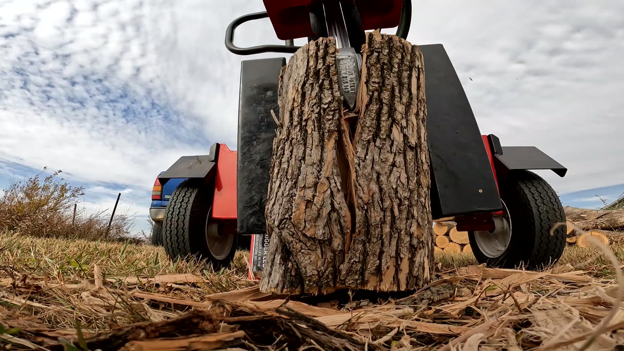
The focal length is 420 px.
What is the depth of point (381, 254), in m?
1.526
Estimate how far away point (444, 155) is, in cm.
183.4
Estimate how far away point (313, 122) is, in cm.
158.3
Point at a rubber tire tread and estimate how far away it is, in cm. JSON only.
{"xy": [529, 224], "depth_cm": 215.6}
